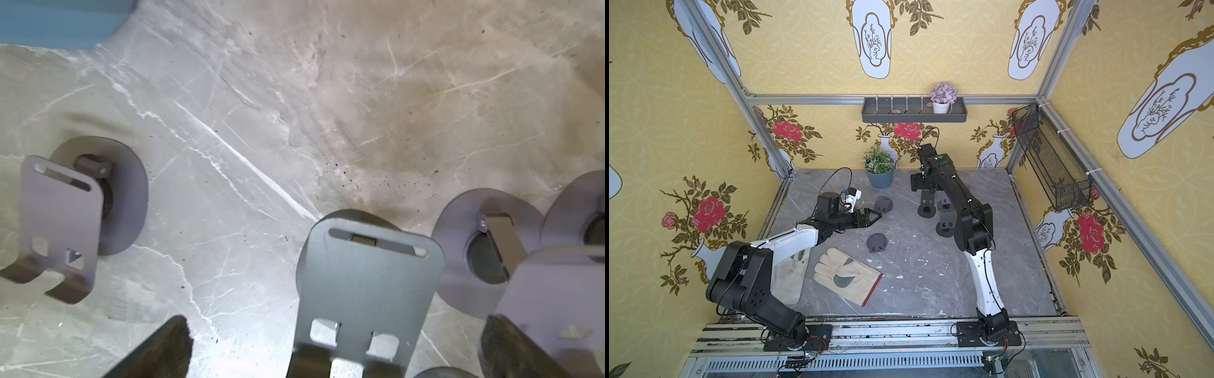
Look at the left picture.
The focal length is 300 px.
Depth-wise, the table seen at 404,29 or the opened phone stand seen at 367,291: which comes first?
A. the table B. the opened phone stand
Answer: B. the opened phone stand
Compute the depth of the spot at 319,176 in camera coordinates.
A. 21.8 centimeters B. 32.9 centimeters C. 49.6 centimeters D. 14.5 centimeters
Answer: A. 21.8 centimeters
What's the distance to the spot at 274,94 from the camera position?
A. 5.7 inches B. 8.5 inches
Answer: B. 8.5 inches
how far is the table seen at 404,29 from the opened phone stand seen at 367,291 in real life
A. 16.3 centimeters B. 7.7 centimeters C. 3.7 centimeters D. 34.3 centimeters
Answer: A. 16.3 centimeters
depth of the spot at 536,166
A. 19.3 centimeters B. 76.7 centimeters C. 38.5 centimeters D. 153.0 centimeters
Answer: A. 19.3 centimeters
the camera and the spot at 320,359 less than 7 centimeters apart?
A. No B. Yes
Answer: A. No
